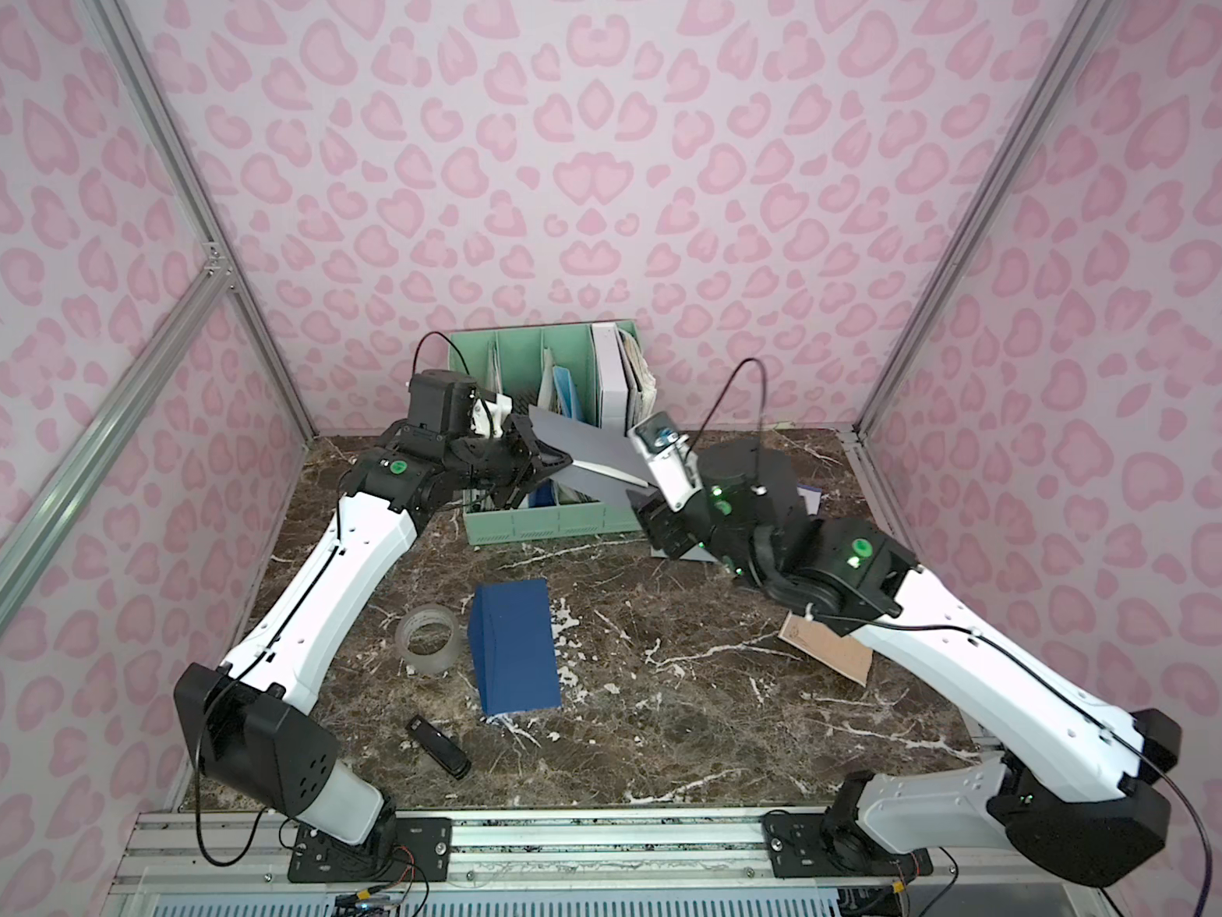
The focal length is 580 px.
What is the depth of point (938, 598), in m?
0.44
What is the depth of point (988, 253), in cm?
92.2
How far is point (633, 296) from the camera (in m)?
1.05
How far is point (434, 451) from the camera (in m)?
0.58
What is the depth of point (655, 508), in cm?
57.6
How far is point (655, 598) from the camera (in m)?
0.98
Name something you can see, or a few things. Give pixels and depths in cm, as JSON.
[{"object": "dark blue envelope", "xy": [515, 657], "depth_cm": 92.0}, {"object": "white folder in organizer", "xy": [611, 373], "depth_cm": 95.0}, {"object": "clear tape roll", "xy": [425, 613], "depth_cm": 93.2}, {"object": "stack of papers right slot", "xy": [640, 377], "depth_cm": 94.6}]
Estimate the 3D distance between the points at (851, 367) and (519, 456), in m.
0.83
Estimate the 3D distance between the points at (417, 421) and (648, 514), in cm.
24.5
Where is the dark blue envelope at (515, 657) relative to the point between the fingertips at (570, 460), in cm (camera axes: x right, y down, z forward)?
-8.2, 30.5, 18.2
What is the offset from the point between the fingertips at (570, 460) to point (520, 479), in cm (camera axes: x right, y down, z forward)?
-5.8, 2.4, -6.6
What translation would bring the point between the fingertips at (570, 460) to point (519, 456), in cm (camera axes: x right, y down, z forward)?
-5.9, -0.2, -8.4
